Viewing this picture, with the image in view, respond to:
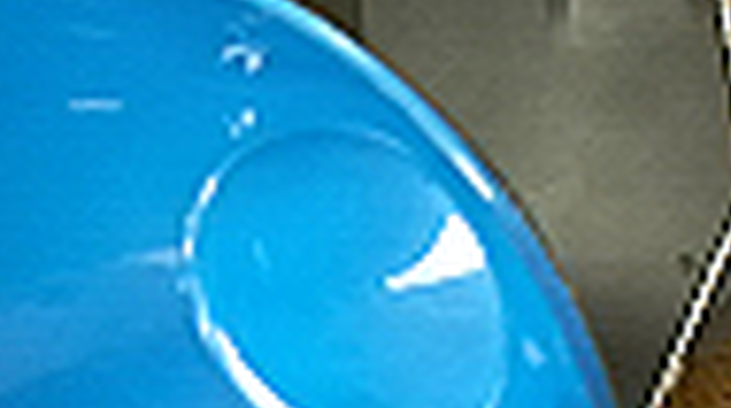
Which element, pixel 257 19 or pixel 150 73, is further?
pixel 150 73

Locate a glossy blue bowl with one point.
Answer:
(219,273)

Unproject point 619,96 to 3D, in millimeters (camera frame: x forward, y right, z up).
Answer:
(386, 147, 63)

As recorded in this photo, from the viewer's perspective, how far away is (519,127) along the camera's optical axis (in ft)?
1.351

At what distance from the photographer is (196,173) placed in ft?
0.663

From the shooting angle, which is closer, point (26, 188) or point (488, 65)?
point (26, 188)

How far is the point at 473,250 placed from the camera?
166mm

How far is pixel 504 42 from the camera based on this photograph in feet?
1.384

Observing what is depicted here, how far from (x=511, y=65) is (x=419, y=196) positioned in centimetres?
26.5

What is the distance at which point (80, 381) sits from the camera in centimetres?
19.9

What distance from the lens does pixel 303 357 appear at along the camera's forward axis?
0.199 meters

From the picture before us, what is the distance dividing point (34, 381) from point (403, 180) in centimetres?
10.8

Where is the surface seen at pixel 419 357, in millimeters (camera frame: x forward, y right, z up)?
(184, 14, -40)

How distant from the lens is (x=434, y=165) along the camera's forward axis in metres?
0.168

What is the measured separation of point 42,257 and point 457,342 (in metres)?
0.113

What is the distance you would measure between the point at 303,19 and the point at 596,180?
30.3 centimetres

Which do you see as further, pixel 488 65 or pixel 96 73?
pixel 488 65

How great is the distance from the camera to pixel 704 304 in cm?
35.2
